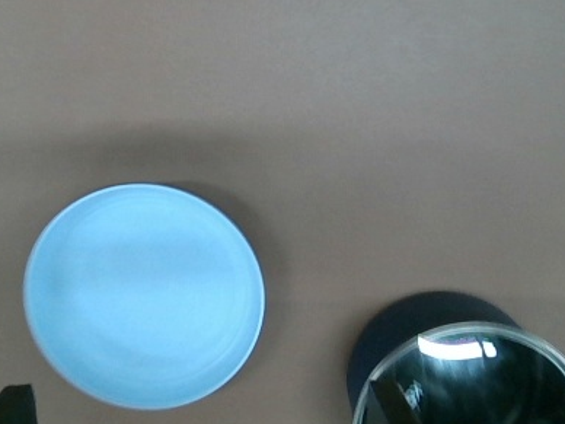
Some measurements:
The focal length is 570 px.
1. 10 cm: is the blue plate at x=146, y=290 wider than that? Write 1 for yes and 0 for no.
1
